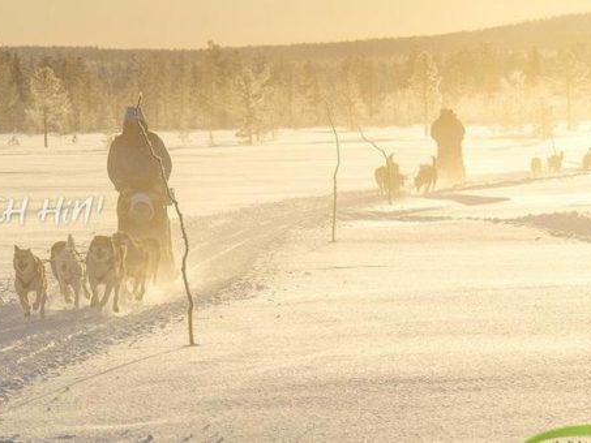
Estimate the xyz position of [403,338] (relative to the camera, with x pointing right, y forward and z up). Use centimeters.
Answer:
(99, 928, -107)

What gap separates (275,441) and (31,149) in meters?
68.0

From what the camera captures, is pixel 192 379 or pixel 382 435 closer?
pixel 382 435

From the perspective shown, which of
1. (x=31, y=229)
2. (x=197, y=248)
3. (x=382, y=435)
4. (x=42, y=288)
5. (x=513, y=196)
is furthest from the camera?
(x=513, y=196)

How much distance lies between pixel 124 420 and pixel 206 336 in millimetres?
3119

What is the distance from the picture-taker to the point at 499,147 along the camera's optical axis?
66.0m

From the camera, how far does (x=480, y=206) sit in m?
27.6

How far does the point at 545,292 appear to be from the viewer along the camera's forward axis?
1179cm

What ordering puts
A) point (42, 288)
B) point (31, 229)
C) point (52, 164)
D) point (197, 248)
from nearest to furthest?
point (42, 288) < point (197, 248) < point (31, 229) < point (52, 164)

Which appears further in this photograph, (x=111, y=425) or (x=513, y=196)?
(x=513, y=196)

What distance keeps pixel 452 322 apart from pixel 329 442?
4.10 metres

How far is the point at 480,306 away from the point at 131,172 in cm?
587

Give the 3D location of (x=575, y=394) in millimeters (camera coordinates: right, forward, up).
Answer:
(1887, 6891, -1164)

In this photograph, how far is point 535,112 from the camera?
79630mm

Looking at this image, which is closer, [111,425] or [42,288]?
[111,425]

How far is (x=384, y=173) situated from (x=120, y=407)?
2489 cm

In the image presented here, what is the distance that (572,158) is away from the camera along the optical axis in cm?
5632

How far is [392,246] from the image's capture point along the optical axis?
18.6 m

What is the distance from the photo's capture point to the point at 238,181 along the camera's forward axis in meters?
40.4

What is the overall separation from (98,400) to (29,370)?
1588 millimetres

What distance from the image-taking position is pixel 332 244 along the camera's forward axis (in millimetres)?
19365

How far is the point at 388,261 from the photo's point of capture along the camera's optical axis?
16273 millimetres

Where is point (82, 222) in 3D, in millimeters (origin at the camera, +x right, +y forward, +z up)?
(-5471, 25760, -17)
